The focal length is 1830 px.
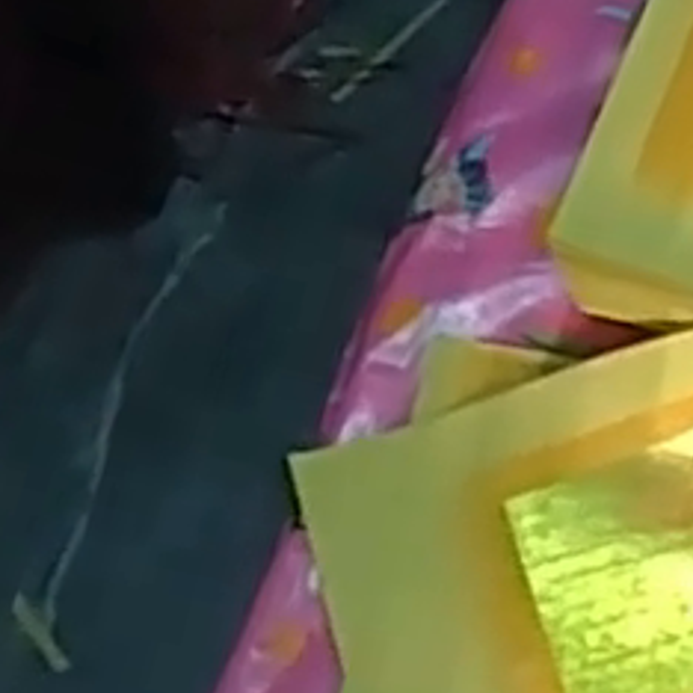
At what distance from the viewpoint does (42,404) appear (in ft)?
5.020

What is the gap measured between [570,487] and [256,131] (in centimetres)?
105.2

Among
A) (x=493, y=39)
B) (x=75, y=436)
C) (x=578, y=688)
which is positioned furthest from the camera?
(x=75, y=436)

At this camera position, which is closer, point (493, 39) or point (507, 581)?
point (507, 581)

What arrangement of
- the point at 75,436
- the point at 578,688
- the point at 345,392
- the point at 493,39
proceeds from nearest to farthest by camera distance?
1. the point at 578,688
2. the point at 345,392
3. the point at 493,39
4. the point at 75,436

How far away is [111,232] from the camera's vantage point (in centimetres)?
158.6

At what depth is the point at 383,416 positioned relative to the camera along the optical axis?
2.096 feet

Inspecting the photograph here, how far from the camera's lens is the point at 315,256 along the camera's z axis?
5.237 ft

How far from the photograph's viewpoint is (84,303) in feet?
5.115

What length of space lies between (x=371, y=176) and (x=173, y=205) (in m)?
0.175

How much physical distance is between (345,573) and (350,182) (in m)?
1.043

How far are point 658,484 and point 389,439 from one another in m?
0.093

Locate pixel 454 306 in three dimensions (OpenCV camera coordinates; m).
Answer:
(0.039, -0.014, 0.656)

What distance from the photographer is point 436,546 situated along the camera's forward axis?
23.60 inches

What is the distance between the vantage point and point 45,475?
149.6cm

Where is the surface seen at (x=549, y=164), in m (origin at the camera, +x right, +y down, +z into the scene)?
(0.075, -0.067, 0.672)

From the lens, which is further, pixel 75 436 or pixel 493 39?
pixel 75 436

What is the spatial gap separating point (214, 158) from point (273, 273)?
0.115 m

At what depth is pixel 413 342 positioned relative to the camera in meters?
0.657

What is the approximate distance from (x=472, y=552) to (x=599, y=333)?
0.092m

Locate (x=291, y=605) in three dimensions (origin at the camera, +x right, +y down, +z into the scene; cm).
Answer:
(-1.8, 8.5, 60.1)

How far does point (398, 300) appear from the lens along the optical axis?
66.6 centimetres

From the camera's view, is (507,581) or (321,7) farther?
(321,7)
